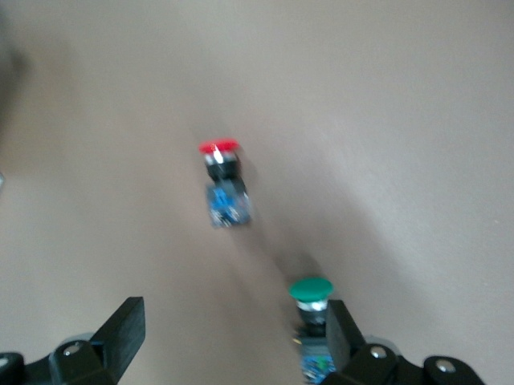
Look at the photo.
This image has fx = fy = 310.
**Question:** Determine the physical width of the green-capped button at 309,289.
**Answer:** Something like 38 millimetres.

